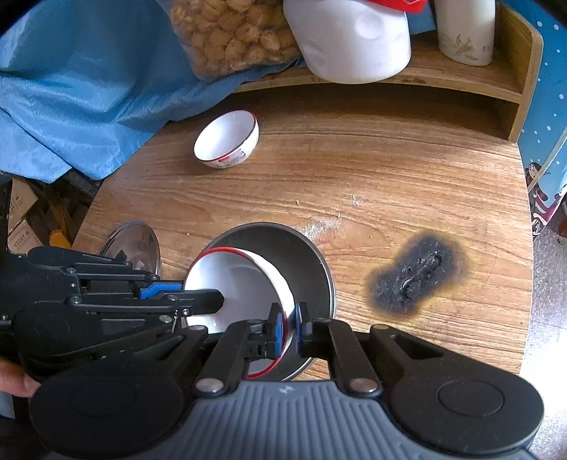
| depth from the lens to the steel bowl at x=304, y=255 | 18.0 cm |
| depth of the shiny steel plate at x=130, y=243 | 31.4 cm |
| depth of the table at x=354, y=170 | 25.6 cm |
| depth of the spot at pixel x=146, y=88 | 38.6 cm |
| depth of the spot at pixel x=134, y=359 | 6.1 cm |
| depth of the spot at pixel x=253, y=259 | 14.1 cm |
